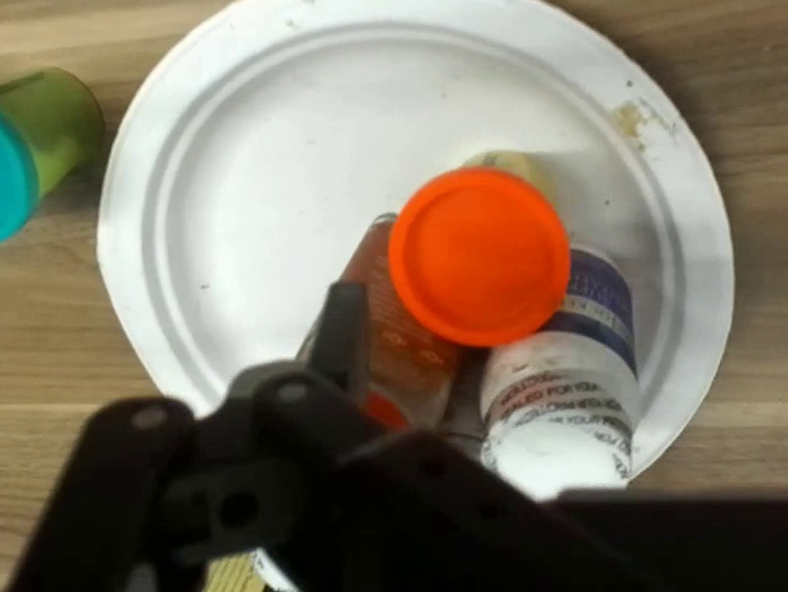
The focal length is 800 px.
Suppose the gripper picks items starting from the bottom of the frame and working up. Which of the orange lid or the white bottle at [562, 406] does it pick first?
Answer: the white bottle
In a per-half count of items, which half's total, left or right, does the white bottle at [562, 406] add to?
Answer: right
